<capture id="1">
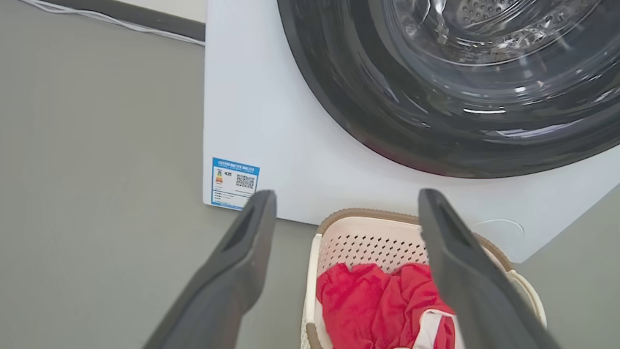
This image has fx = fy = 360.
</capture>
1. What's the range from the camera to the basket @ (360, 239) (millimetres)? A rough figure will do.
About 521 mm
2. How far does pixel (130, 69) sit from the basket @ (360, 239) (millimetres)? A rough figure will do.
About 639 mm
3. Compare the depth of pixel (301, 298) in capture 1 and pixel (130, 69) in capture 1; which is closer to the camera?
Pixel (301, 298) in capture 1
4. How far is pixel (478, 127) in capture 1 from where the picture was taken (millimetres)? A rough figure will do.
About 406 mm
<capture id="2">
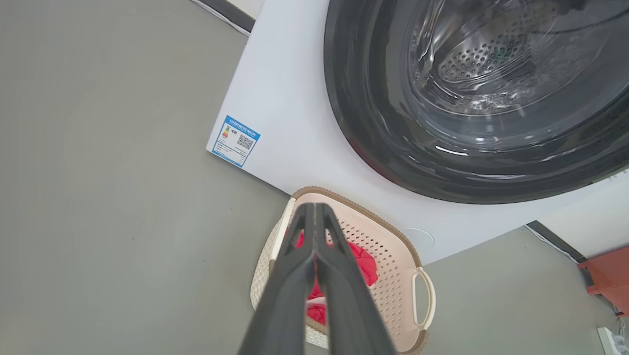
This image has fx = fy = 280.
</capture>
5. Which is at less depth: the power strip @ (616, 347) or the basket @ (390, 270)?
The basket
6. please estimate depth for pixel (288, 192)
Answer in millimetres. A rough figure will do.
About 606 mm
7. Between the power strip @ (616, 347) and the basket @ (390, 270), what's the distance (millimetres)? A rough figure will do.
About 1205 mm
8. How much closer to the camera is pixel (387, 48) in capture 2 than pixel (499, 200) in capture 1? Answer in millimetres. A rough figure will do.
173 mm
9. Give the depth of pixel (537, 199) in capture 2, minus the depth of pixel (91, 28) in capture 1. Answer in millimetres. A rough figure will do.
-426 mm
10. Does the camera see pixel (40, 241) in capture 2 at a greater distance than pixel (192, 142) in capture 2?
No
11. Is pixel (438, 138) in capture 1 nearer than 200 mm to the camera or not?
No
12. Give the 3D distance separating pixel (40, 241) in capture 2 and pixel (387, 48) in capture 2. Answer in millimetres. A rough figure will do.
About 538 mm
